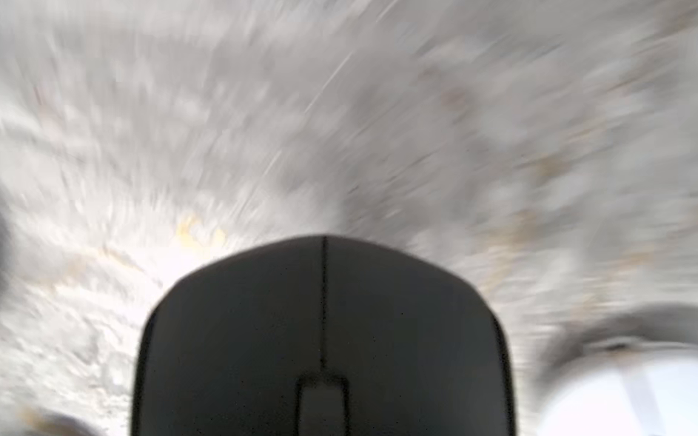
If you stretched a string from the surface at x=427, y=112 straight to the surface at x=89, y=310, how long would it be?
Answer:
Roughly 11.8 cm in a straight line.
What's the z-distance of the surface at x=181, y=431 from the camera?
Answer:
6.6 cm from the camera.
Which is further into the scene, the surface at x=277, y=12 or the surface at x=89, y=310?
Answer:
Farther: the surface at x=89, y=310
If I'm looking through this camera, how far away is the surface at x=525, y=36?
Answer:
It's about 12.7 cm away.
